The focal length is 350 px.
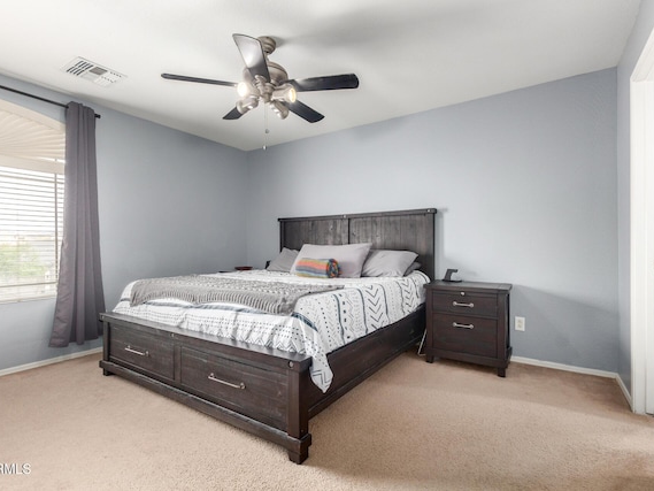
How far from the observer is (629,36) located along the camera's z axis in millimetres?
2431

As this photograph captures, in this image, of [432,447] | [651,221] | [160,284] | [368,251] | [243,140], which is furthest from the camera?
[243,140]

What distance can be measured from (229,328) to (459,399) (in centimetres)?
163

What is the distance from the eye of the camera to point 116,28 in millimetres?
2246

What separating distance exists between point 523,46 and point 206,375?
10.3ft

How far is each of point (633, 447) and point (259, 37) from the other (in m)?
3.23

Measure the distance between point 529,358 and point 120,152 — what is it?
4.51m

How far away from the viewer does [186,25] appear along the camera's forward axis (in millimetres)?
2236

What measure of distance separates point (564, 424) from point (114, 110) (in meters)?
4.65

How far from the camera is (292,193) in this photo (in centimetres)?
473

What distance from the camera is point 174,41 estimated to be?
241cm

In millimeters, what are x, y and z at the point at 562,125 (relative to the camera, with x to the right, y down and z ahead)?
(2016, -1025, 3041)

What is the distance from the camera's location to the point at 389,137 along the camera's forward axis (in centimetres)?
395

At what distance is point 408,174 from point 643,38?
2.03 meters

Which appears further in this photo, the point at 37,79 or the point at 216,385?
the point at 37,79

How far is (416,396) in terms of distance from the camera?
2457 mm

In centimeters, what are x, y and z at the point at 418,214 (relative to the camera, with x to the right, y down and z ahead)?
(97, -33, 373)

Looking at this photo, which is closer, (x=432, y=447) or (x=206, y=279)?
(x=432, y=447)

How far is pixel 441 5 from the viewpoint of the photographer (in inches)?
82.3

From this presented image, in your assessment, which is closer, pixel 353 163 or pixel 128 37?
pixel 128 37

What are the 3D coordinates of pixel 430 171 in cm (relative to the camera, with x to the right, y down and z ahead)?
(108, -77, 368)

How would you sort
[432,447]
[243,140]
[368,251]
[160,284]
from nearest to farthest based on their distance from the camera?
[432,447]
[160,284]
[368,251]
[243,140]

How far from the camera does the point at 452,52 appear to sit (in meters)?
2.60
